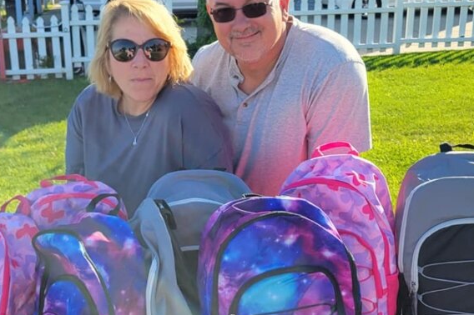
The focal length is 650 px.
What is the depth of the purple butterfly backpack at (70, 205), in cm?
190.9
